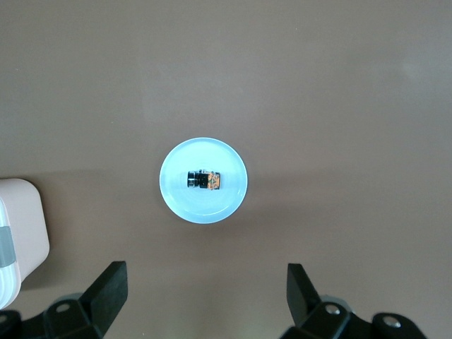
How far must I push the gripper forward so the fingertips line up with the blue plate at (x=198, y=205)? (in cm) 42.7 centimetres
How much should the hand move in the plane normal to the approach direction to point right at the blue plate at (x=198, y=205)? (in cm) Left: 4.8 centimetres, then down: 6.5 centimetres
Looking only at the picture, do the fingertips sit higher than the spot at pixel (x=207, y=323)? Yes
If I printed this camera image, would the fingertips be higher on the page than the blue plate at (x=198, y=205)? No
